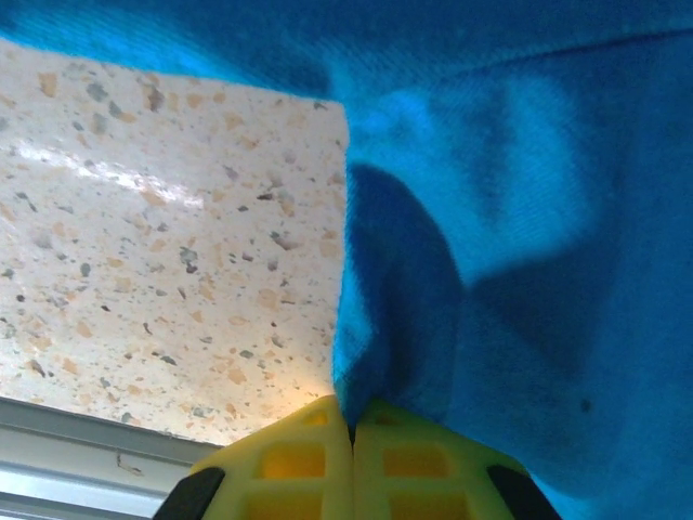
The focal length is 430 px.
Q1. Tell me how far into the scene the surface at 65,404 sits, measured from the camera.
A1. Around 9.2 centimeters.

Q2. please estimate depth for the surface at 653,304
A2. Maybe 7.6 centimeters.

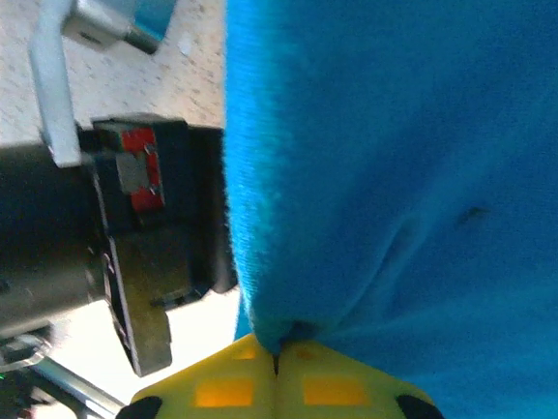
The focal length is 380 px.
Q3. Tell me how far into the scene the surface at 51,289 sits, measured from the camera.
A3. Around 10.4 centimeters.

Q4. please estimate depth for the surface at 25,404
A4. Maybe 37.2 centimeters.

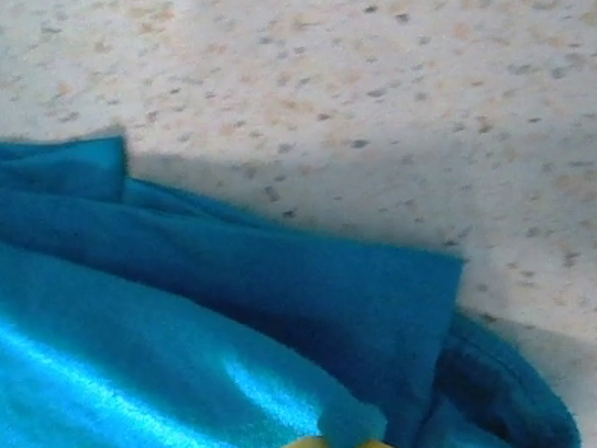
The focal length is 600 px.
Q5. Tell me how far into the scene the surface at 234,429 sits, measured from the camera.
A5. Around 12.5 centimeters.

Q6. please estimate depth for the surface at 370,15
A6. Maybe 14.4 centimeters.

